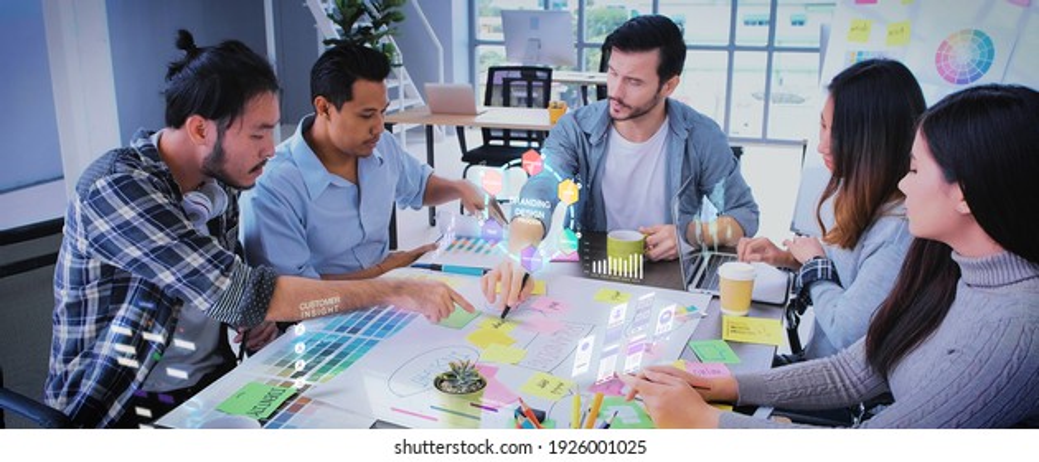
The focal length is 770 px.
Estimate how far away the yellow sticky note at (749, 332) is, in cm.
135.4
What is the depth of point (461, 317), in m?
1.351
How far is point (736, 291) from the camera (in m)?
1.405
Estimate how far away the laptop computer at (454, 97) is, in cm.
436.7
